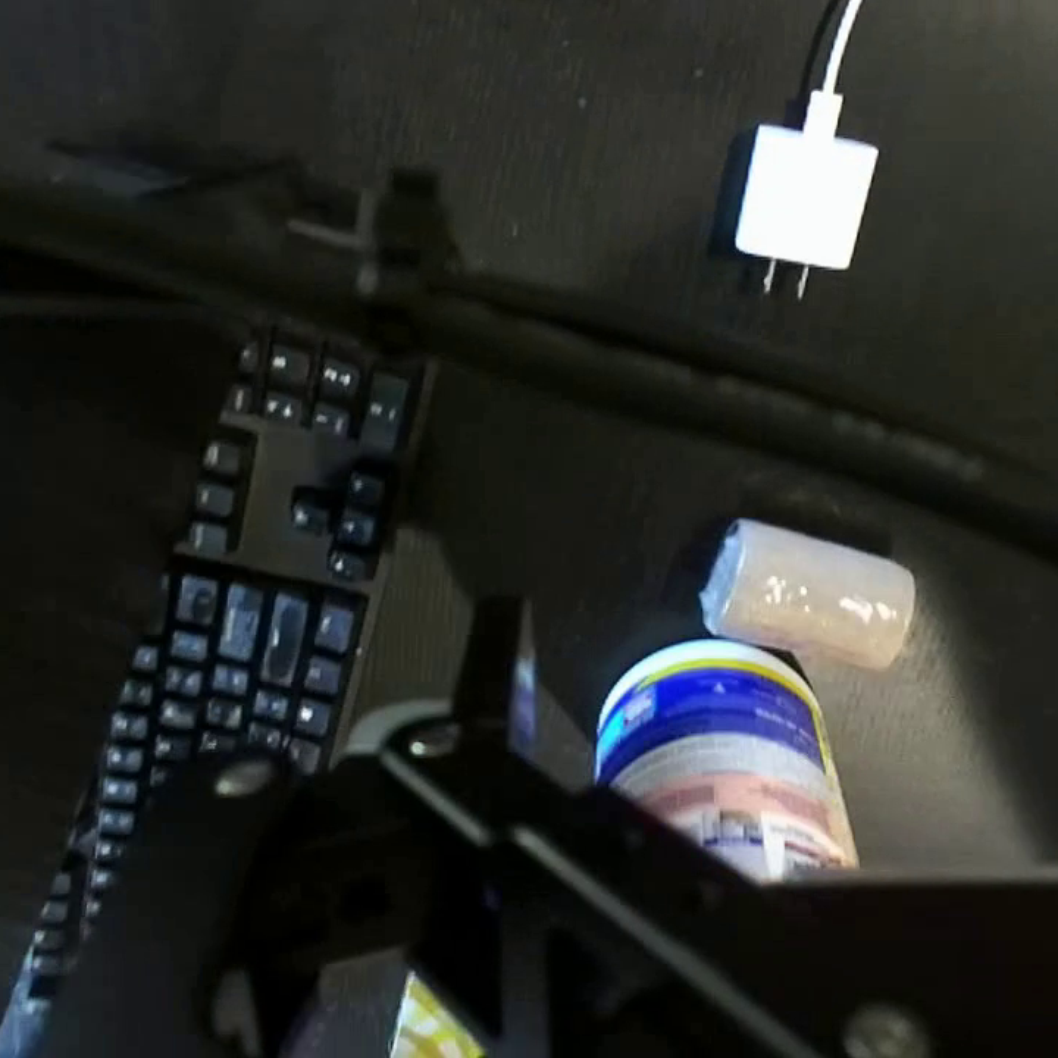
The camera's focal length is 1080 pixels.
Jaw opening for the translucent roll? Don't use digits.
five centimetres
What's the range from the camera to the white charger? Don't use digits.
thirty-nine centimetres
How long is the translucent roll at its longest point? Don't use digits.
eight centimetres
